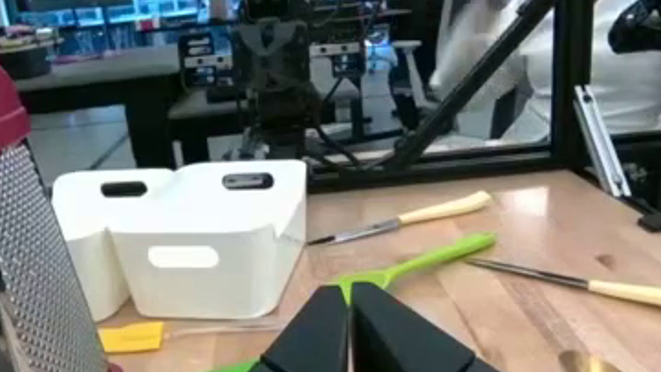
So how far away from us is pixel 151,187 in this picture?
1. 62.0 cm
2. 31.0 cm
Answer: 1
Is the distance from the camera to pixel 182,131 greater than the distance to pixel 504,182?
1. Yes
2. No
Answer: 1
Estimate depth: pixel 533,347.
1. 87.9 cm
2. 188.6 cm
3. 41.0 cm
Answer: 3
Quick one: pixel 11,306 or pixel 425,145, which is farther out from the camera?
1. pixel 425,145
2. pixel 11,306
Answer: 1
In the actual world, pixel 504,182 is how far from pixel 11,306?
1. 86.1 cm
2. 59.2 cm
Answer: 2
Give me the range from the camera to pixel 542,239.
1. 29.1 cm
2. 57.5 cm
3. 113.6 cm
Answer: 2
